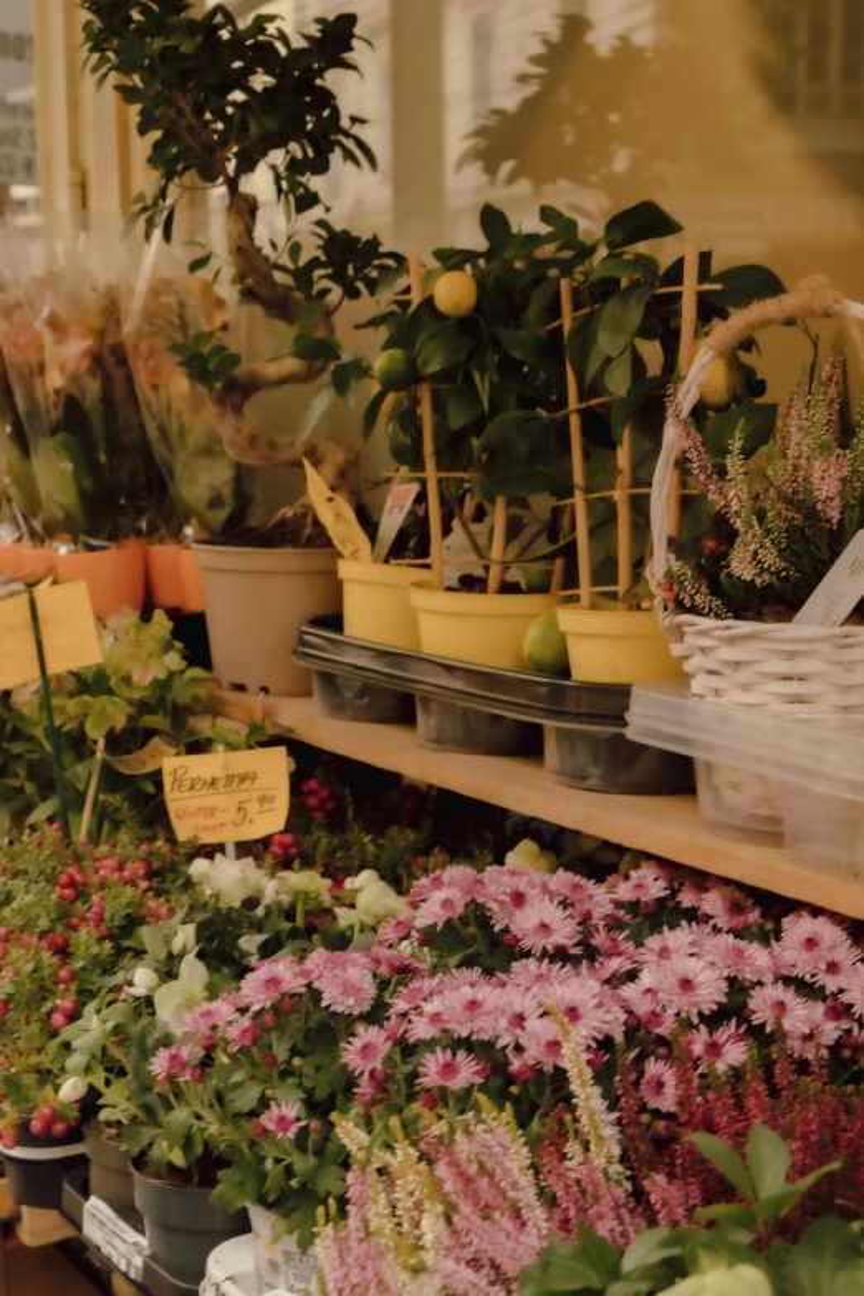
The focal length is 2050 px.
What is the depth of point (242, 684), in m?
2.247
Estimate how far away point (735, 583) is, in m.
1.591
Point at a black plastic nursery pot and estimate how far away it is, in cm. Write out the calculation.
Position in the image: (184, 1225)
Edge pixels: (133, 1179), (212, 1248)
Span in pixels = √((212 − 133)² + (1248 − 1179)²) = 105 px
Physical span ≈ 8.6 cm
Depth = focal length × physical span / span in pixels = 2050 × 8.6 / 105 = 167.9 cm
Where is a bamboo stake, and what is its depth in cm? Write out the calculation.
Position in the image: (429, 452)
Edge pixels: (416, 257), (439, 588)
Span in pixels = √((439 − 416)² + (588 − 257)²) = 332 px
Physical span ≈ 31.1 cm
Depth = focal length × physical span / span in pixels = 2050 × 31.1 / 332 = 192.0 cm
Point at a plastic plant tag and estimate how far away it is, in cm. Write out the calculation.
Position in the image: (227, 795)
Edge pixels: (166, 801), (288, 790)
Span in pixels = √((288 − 166)² + (801 − 790)²) = 122 px
Physical span ≈ 12.4 cm
Depth = focal length × physical span / span in pixels = 2050 × 12.4 / 122 = 208.4 cm
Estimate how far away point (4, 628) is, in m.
2.184
